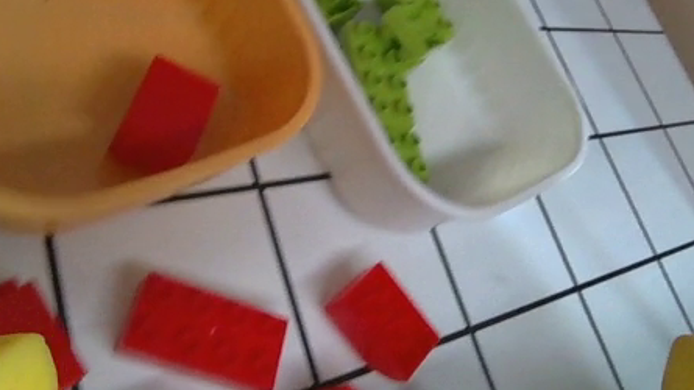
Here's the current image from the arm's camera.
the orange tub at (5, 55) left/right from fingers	15.4 centimetres left
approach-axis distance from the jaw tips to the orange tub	18.9 centimetres
